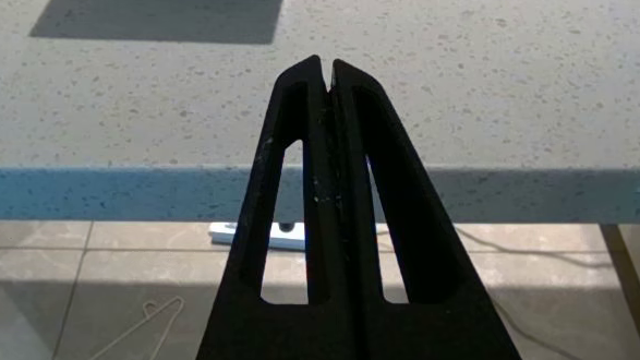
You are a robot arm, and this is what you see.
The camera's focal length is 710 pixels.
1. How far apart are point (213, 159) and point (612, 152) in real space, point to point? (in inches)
7.6 inches
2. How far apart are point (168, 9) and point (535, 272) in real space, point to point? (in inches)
45.0 inches
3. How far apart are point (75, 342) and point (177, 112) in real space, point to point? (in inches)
41.8 inches
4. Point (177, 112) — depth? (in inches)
14.4 inches
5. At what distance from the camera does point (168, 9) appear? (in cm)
43.1 centimeters
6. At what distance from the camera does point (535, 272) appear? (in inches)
55.7 inches
